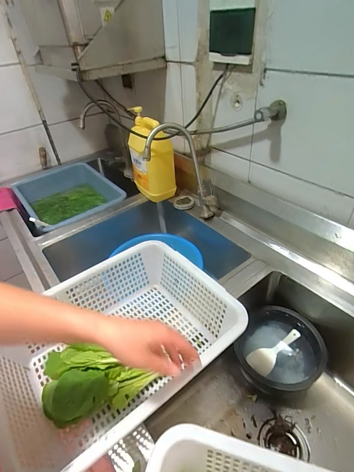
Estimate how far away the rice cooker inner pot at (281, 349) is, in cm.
75.2
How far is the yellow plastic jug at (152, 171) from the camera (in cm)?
104.4
